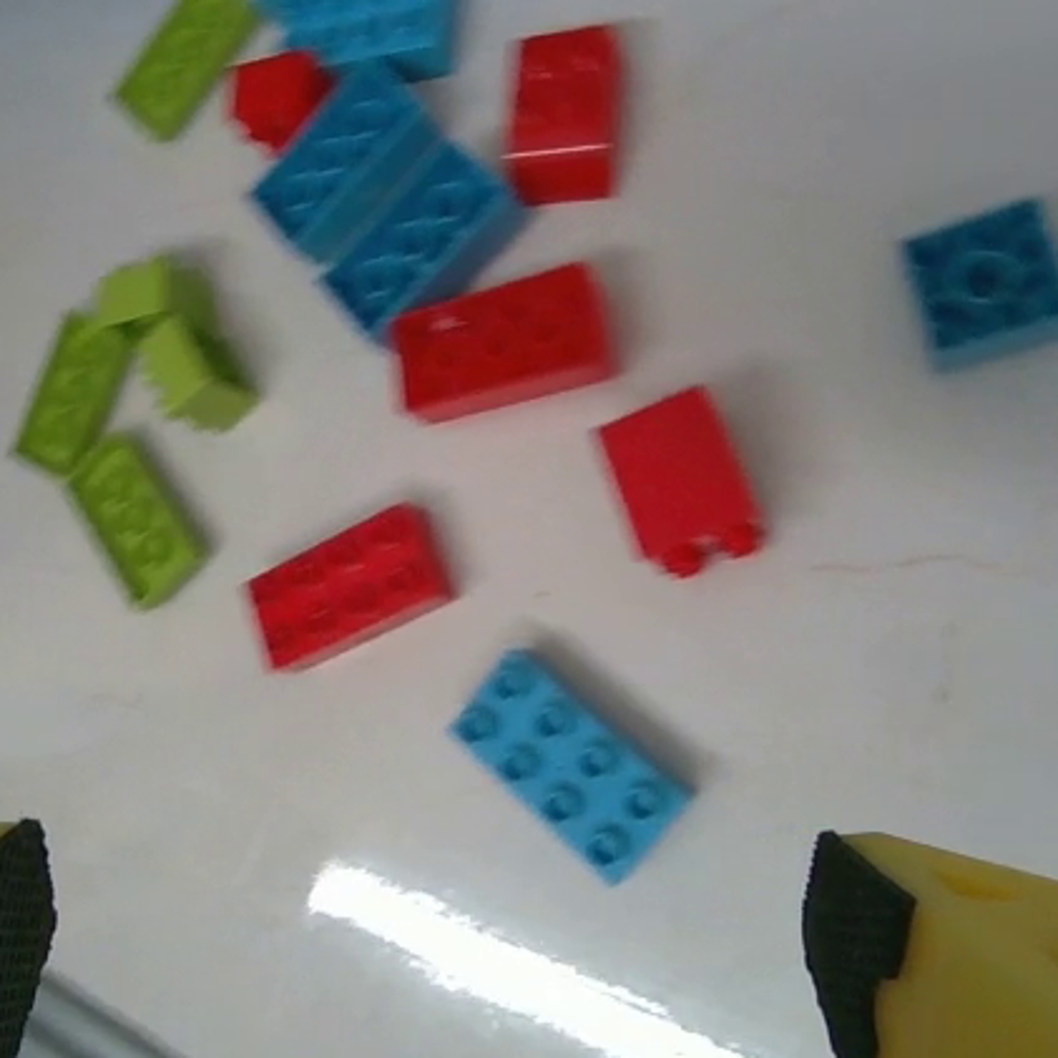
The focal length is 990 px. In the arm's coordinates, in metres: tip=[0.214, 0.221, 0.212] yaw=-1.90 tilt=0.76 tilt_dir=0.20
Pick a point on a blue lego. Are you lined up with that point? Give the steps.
Blue lego: pixel (991, 285)
Spot straight below the gripper: (740, 759)
Error right in the image ≈ 0.069 m
Error up in the image ≈ 0.117 m
Image right, in the arm's axes = (cos(yaw), sin(yaw)) = (cos(-1.90), sin(-1.90)) = (-0.323, -0.946)
Image up, in the arm's axes = (-sin(yaw), cos(yaw)) = (0.946, -0.323)
Move = error right × image right + error up × image up = 0.069 × (-0.323, -0.946) + 0.117 × (0.946, -0.323) = (0.088, -0.103) m
Goal = tip + move = (0.214, 0.221) + (0.088, -0.103) = (0.302, 0.118) m
Length of the move = √(0.088² + (-0.103)²) = 0.135 m
Lined up (within 0.02 m)? 0.135 ≥ 0.02, so no
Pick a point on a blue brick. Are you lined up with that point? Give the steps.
Blue brick: pixel (534, 735)
Spot straight below the gripper: (740, 759)
Error right in the image ≈ -0.052 m
Error up in the image ≈ 0.007 m
Image right, in the arm's axes = (cos(yaw), sin(yaw)) = (cos(-1.90), sin(-1.90)) = (-0.323, -0.946)
Image up, in the arm's axes = (-sin(yaw), cos(yaw)) = (0.946, -0.323)
Move = error right × image right + error up × image up = -0.052 × (-0.323, -0.946) + 0.007 × (0.946, -0.323) = (0.023, 0.047) m
Goal = tip + move = (0.214, 0.221) + (0.023, 0.047) = (0.237, 0.268) m
Length of the move = √(0.023² + 0.047²) = 0.052 m
Lined up (within 0.02 m)? 0.052 ≥ 0.02, so no
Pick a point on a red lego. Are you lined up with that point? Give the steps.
Red lego: pixel (674, 461)
Spot straight below the gripper: (740, 759)
Error right in the image ≈ -0.008 m
Error up in the image ≈ 0.078 m
Image right, in the arm's axes = (cos(yaw), sin(yaw)) = (cos(-1.90), sin(-1.90)) = (-0.323, -0.946)
Image up, in the arm's axes = (-sin(yaw), cos(yaw)) = (0.946, -0.323)
Move = error right × image right + error up × image up = -0.008 × (-0.323, -0.946) + 0.078 × (0.946, -0.323) = (0.076, -0.018) m
Goal = tip + move = (0.214, 0.221) + (0.076, -0.018) = (0.290, 0.203) m
Length of the move = √(0.076² + (-0.018)²) = 0.078 m
Lined up (within 0.02 m)? 0.078 ≥ 0.02, so no
